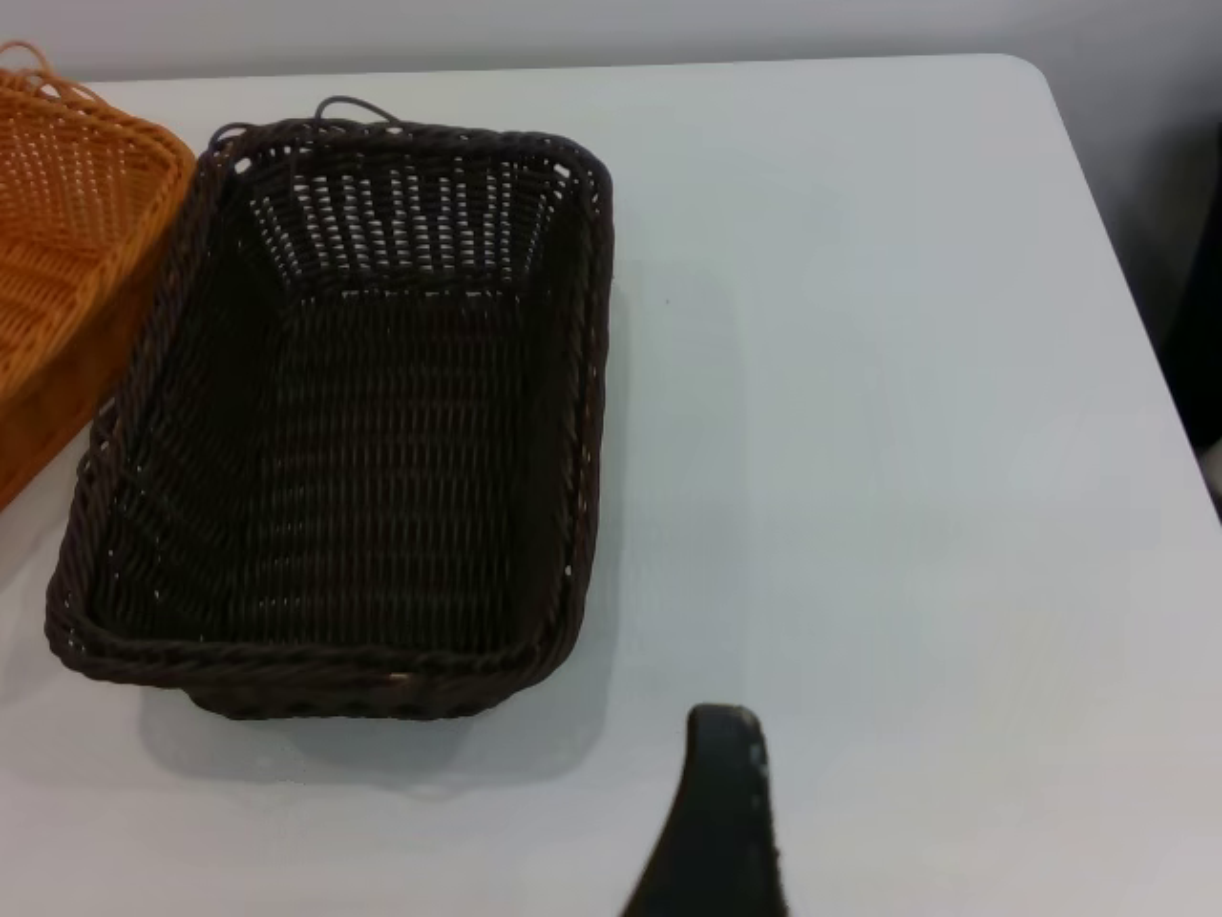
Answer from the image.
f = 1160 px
Q: Ignore everything else; how wide is the brown basket at (337,505), in cm?
A: around 21.3 cm
Q: the depth at the brown basket at (337,505), in cm?
A: around 57.6 cm
